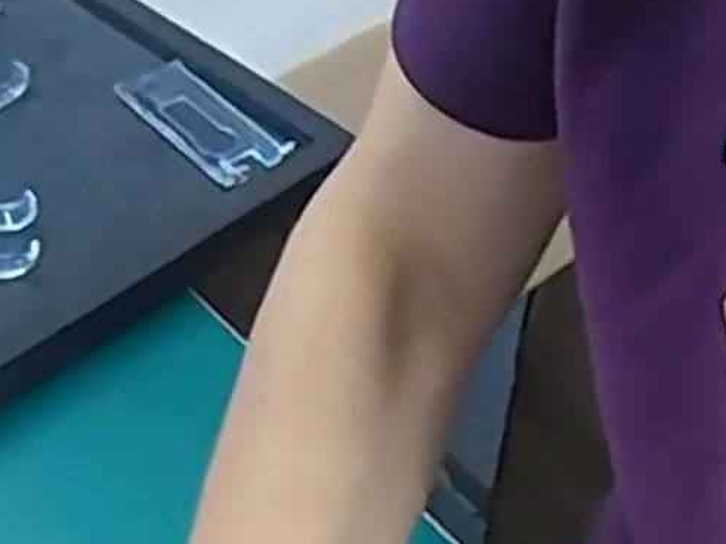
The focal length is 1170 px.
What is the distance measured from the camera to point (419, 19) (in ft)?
0.94

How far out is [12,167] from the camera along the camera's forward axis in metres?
0.60

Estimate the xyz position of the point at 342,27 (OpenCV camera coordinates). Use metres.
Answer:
(-0.020, -0.234, 1.114)

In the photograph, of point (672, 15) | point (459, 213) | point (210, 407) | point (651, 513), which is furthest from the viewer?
point (210, 407)

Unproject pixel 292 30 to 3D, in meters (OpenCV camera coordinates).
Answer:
(-0.067, -0.229, 1.101)

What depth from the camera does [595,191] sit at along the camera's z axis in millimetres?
256

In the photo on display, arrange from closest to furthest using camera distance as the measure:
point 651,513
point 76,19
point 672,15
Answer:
point 672,15
point 651,513
point 76,19

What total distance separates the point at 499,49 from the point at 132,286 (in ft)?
1.00

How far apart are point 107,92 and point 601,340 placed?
447mm

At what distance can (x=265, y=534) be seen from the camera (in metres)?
0.31

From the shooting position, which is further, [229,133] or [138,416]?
[229,133]

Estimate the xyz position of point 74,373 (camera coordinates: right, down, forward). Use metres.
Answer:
(-0.129, 0.045, 0.522)

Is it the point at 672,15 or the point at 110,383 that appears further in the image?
the point at 110,383

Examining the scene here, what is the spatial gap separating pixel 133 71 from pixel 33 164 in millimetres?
93

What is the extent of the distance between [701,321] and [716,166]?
33 millimetres

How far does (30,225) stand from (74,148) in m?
0.07

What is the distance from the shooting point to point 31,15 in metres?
0.70

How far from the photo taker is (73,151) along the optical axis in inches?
23.99

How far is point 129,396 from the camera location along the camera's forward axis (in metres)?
0.52

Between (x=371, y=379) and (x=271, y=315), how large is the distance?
0.122 feet

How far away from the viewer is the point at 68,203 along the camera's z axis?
57.2cm

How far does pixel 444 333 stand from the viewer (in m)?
0.33

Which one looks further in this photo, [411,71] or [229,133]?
[229,133]
